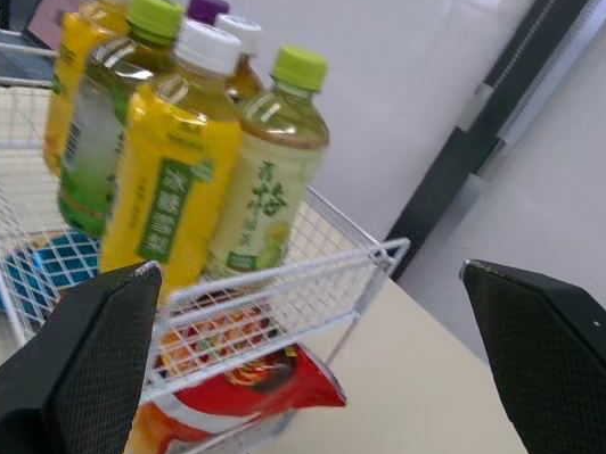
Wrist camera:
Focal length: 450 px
What is the depth value of the yellow bottle at column 171, row 186? [cm]
About 22.8 cm.
What's the z-distance of pixel column 183, row 377 from the camera? [cm]
It's roughly 23.0 cm from the lens.
What depth would a depth sensor at the camera report for pixel column 582, row 319? [cm]
Its depth is about 7.1 cm.
What's the depth to pixel column 254, row 263? [cm]
About 29.6 cm from the camera.
Depth-wise, which is further back, pixel column 97, row 124 or pixel column 513, row 173?
Pixel column 513, row 173 is farther.
